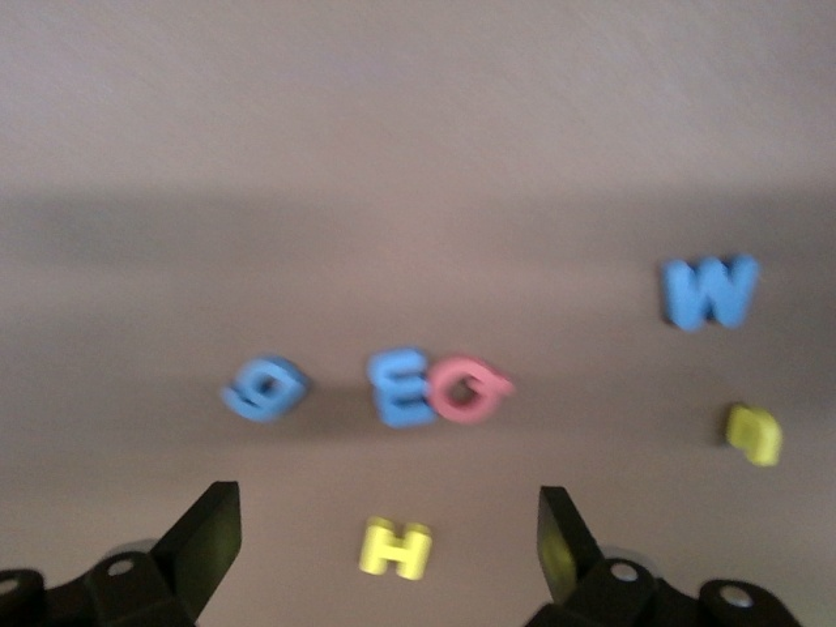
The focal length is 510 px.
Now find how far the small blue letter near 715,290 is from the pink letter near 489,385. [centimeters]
Somewhere around 10.9 cm.
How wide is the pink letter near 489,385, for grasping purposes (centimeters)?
3.5 cm, roughly.
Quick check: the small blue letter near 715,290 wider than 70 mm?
No.
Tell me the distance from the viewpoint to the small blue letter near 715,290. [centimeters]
Close to 22.2 cm.
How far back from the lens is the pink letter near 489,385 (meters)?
0.238 m from the camera.
